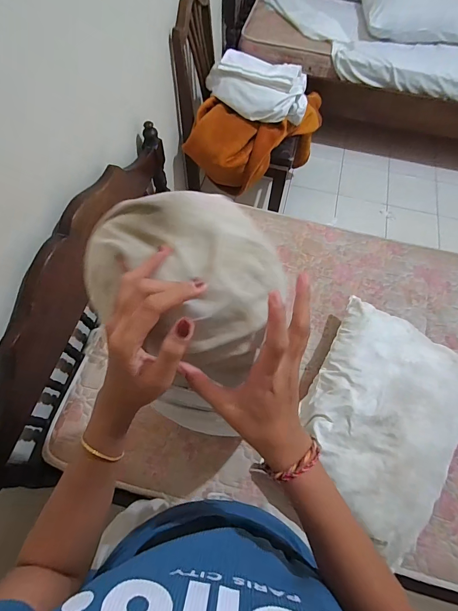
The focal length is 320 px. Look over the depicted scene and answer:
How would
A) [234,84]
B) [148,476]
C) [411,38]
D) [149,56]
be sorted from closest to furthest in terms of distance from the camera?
[148,476]
[149,56]
[234,84]
[411,38]

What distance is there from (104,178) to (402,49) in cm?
192.4

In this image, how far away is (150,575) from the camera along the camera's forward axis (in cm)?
23.3

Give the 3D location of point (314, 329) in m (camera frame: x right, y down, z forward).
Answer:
(0.277, 0.078, 1.045)

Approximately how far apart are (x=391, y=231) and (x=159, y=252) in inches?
74.88

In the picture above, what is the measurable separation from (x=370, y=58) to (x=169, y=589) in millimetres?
2279

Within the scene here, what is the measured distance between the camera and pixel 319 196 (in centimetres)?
200.1

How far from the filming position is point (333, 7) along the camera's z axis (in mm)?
1883

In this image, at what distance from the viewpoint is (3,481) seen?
701 millimetres

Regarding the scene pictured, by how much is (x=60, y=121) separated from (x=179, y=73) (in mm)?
723

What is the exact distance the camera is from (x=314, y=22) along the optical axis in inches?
70.47

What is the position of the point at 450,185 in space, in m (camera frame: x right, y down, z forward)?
(1.388, -0.752, 2.026)

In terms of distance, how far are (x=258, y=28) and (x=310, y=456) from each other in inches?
87.31

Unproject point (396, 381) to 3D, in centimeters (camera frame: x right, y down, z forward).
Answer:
(39.9, 18.1, 77.0)

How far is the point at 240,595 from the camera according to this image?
0.227 m

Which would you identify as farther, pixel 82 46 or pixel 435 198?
pixel 435 198

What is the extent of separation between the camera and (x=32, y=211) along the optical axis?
0.709 m

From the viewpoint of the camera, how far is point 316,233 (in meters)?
1.209

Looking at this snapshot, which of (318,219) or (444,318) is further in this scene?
(318,219)

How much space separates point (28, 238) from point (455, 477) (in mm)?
1200

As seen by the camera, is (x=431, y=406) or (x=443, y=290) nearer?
(x=431, y=406)

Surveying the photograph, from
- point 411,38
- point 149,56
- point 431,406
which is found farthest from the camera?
point 411,38

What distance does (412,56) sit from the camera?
1801mm
